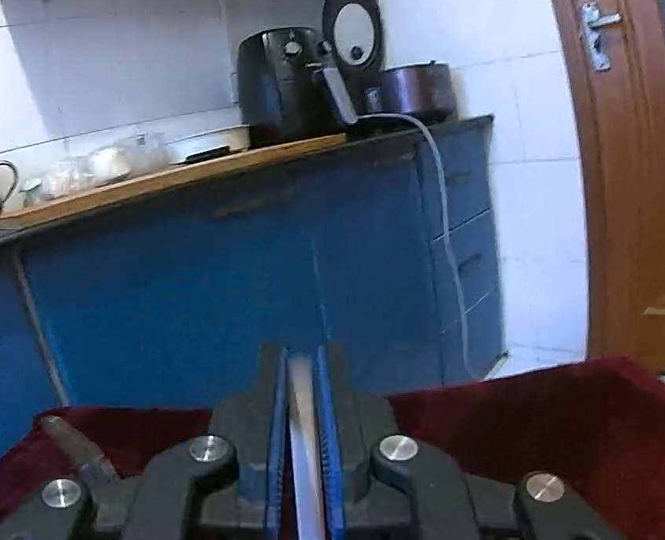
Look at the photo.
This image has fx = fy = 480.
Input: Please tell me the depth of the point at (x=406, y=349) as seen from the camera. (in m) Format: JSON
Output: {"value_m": 1.095}
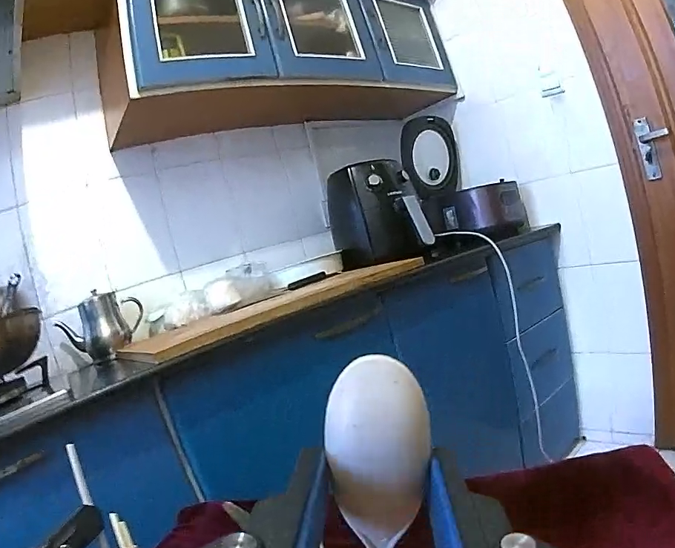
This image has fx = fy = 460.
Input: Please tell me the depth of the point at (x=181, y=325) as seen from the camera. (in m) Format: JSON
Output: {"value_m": 0.967}
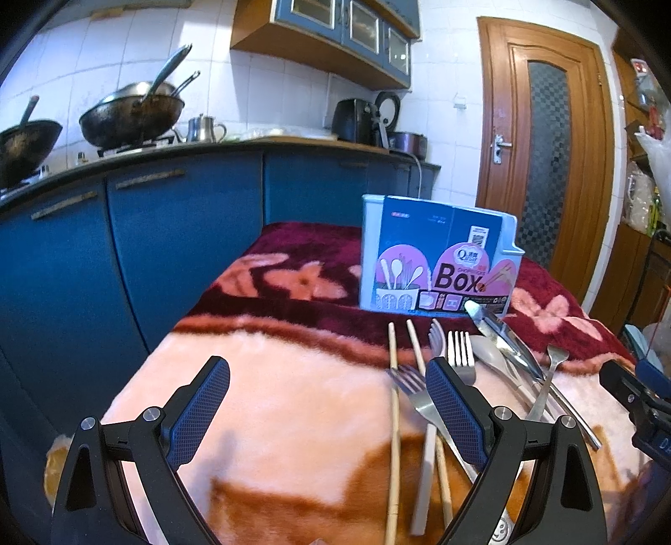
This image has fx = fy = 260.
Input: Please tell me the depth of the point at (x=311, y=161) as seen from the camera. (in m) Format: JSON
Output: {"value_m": 0.692}
